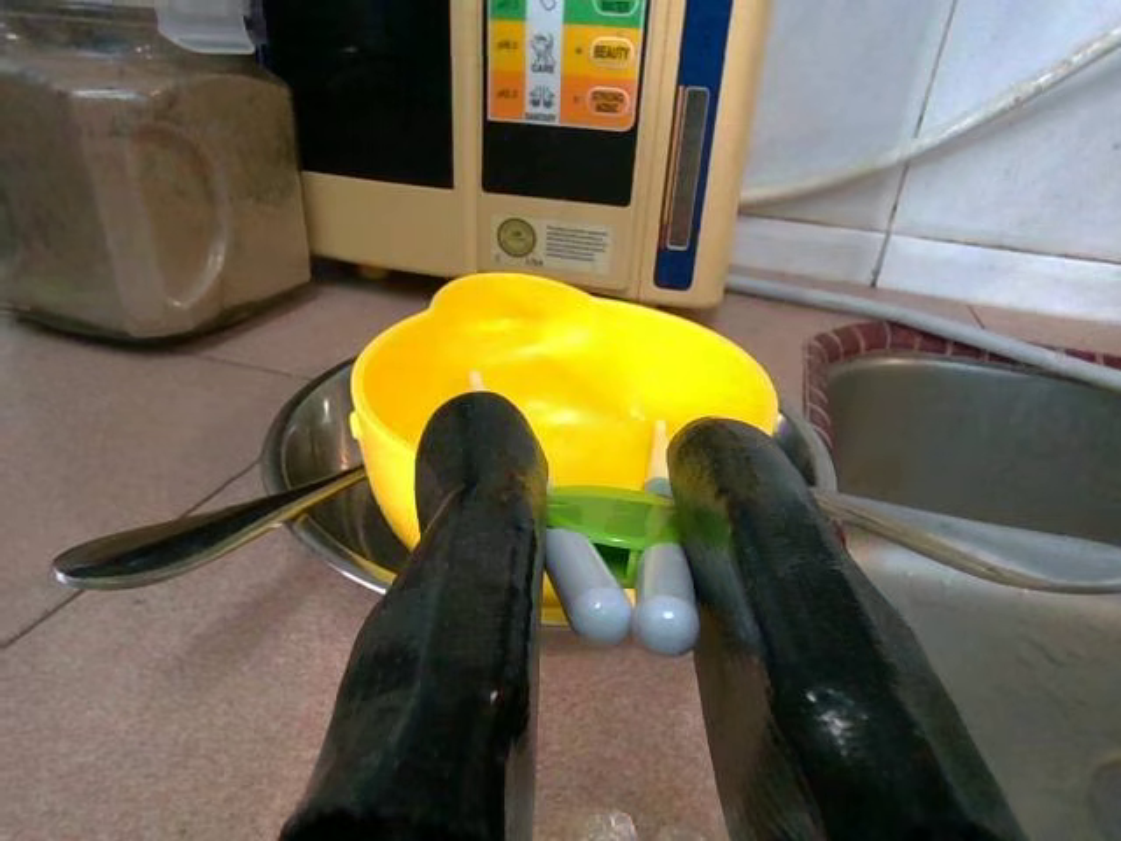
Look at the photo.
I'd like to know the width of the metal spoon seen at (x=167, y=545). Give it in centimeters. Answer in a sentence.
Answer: I'd say 1.1 centimeters.
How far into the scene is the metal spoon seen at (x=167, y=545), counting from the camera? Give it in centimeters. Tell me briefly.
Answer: Depth: 14.8 centimeters.
